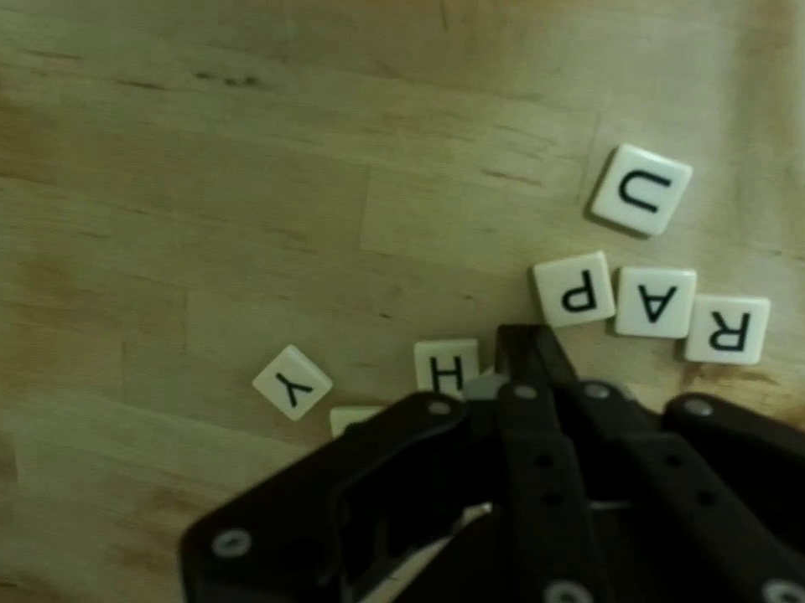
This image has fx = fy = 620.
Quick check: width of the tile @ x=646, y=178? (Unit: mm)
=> It's about 19 millimeters across.
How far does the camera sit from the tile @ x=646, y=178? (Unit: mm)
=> Somewhere near 152 millimeters.
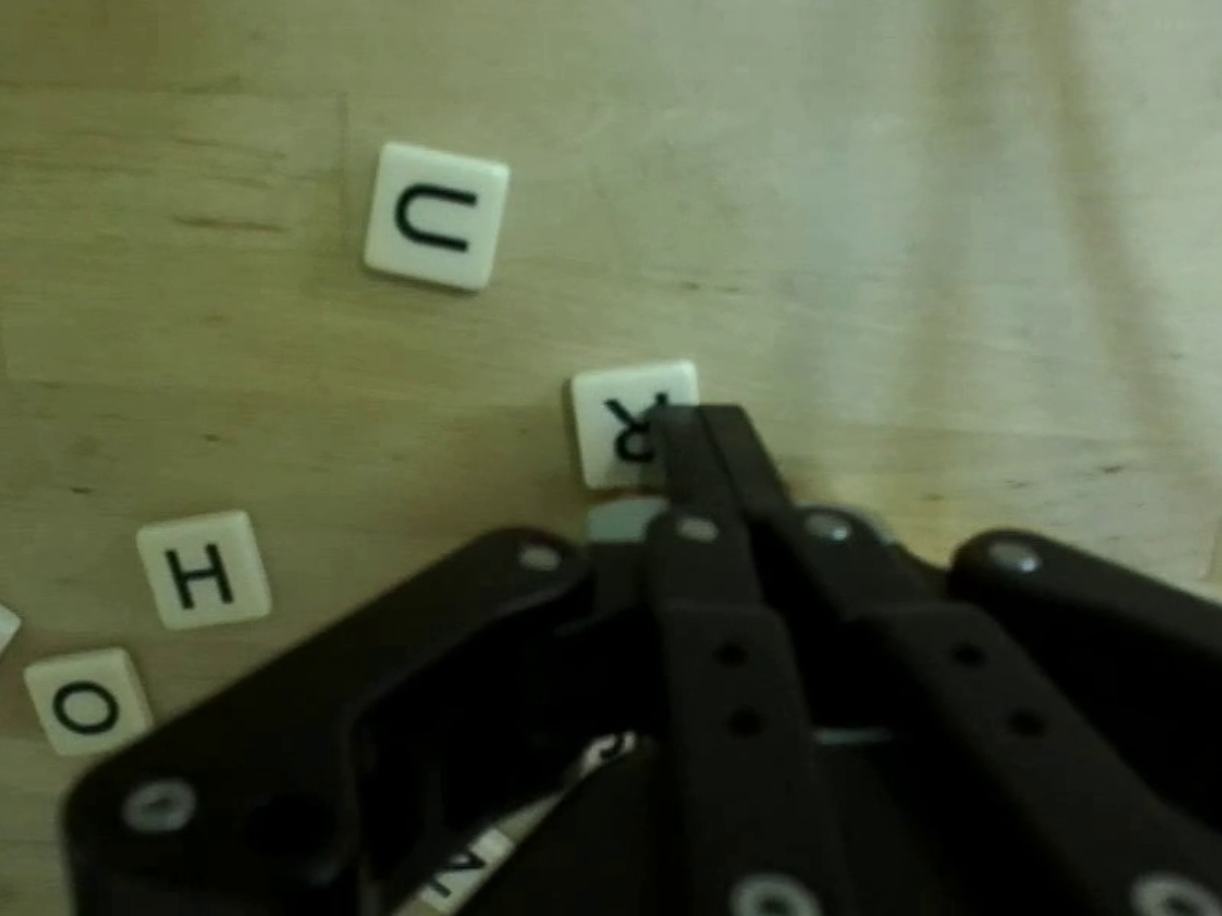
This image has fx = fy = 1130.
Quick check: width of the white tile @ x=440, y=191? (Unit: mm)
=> It's about 19 millimeters across.
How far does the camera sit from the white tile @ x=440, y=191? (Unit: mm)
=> Somewhere near 161 millimeters.
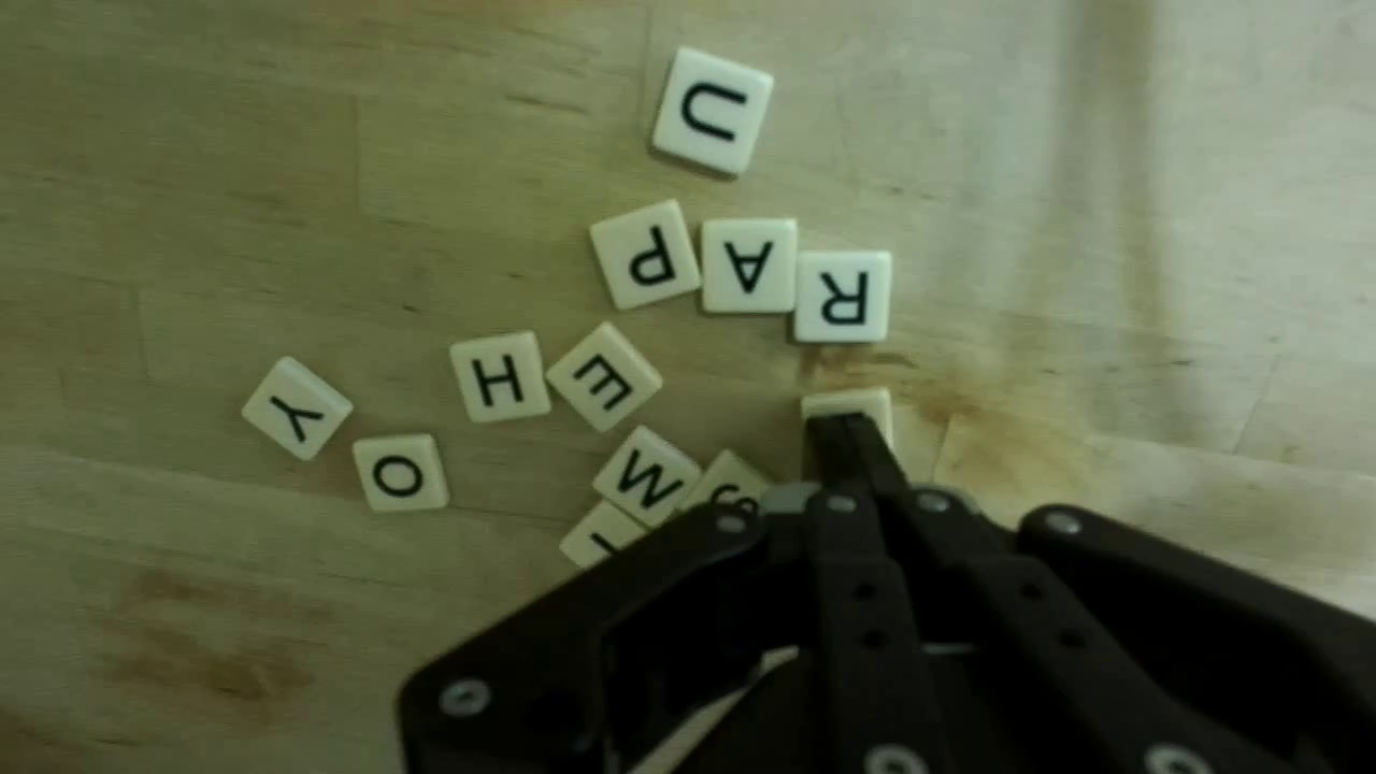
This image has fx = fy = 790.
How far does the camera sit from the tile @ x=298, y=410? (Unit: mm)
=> Somewhere near 178 millimeters.
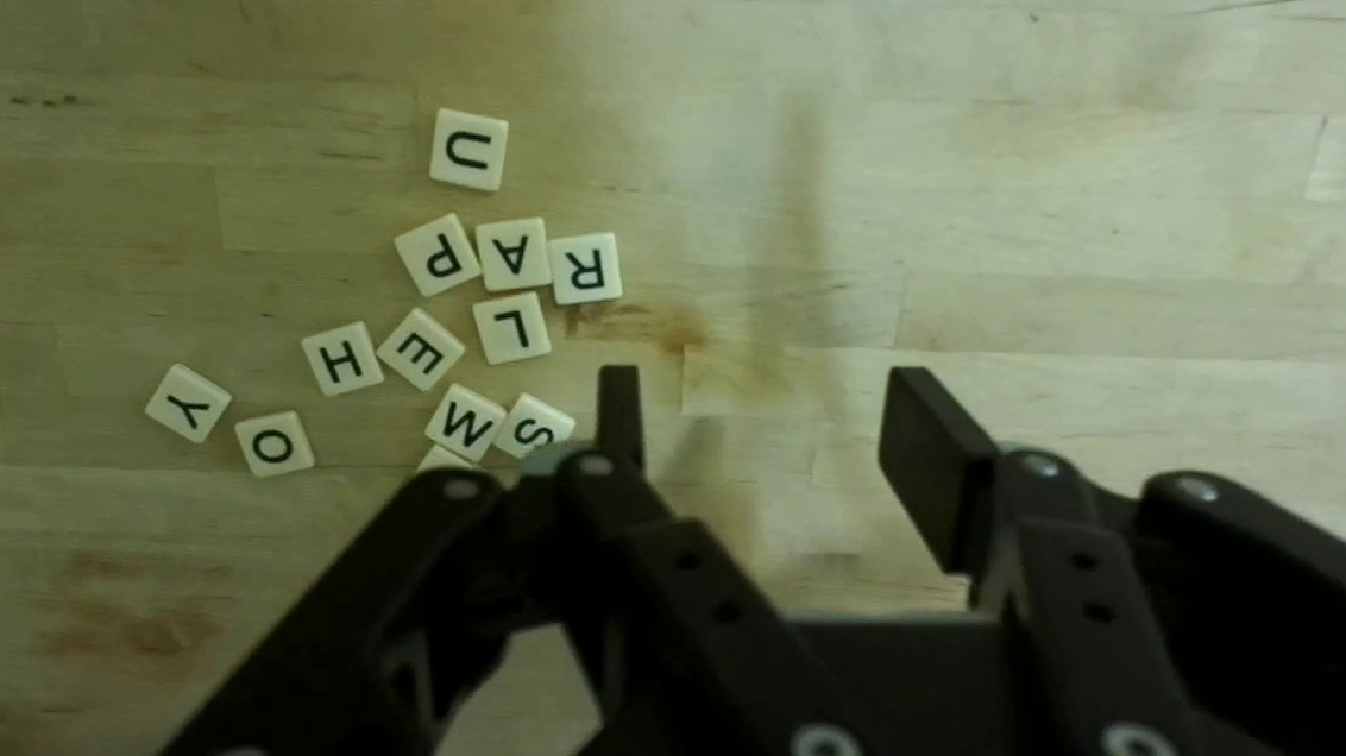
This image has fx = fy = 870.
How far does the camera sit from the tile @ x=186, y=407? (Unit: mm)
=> Somewhere near 255 millimeters.
